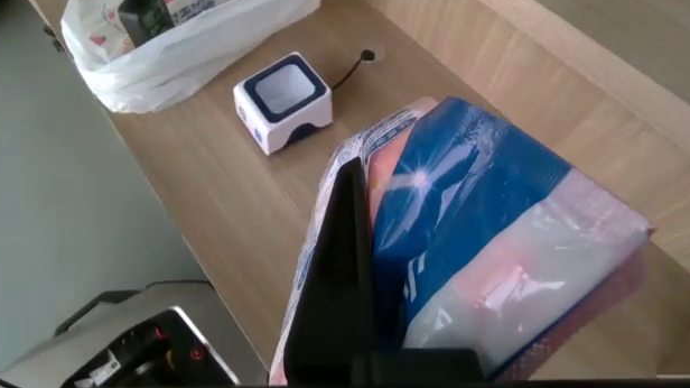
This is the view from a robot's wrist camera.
closest to lens, pixel (x=543, y=89) or pixel (x=395, y=36) = pixel (x=543, y=89)
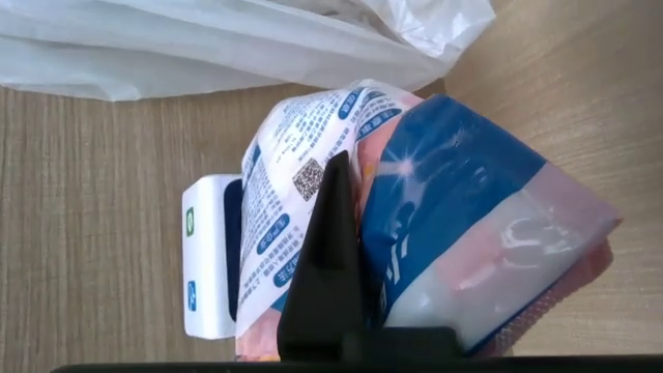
closest to lens, pixel (x=133, y=34) or pixel (x=136, y=331) = pixel (x=133, y=34)
